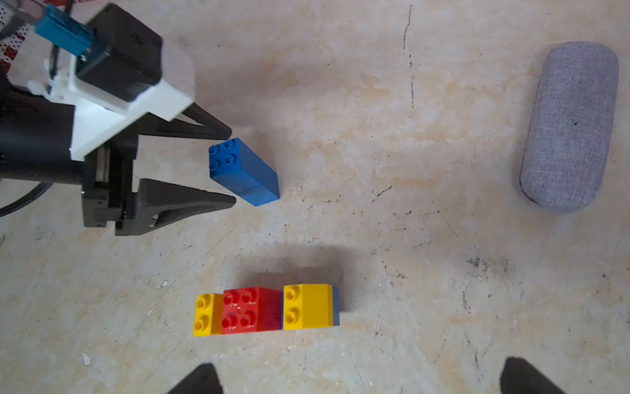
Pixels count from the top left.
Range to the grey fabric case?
Close to 0.230 m.
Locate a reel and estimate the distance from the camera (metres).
There isn't a reel in this view.
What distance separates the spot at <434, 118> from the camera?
About 0.321 m from the camera.
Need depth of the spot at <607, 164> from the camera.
That's 0.241 m.
